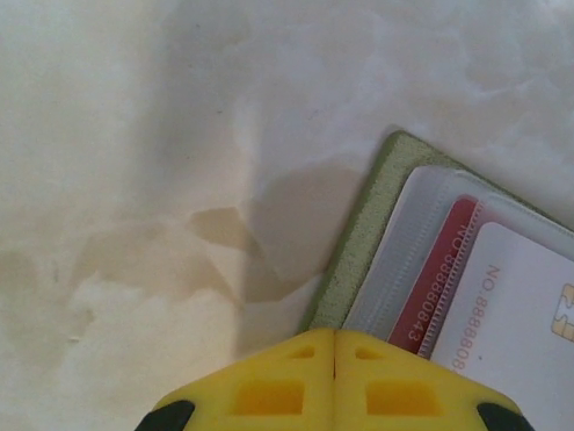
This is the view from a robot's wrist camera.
Operator: Align with the white VIP credit card near (538,328): left or right?
Robot: Right
Operator: Is the red card near (412,325) inside 0.27 in of the manipulator's finger tips?
Robot: No
Operator: Depth estimate for the white VIP credit card near (538,328), please. Use inches.
Robot: 3.8 in
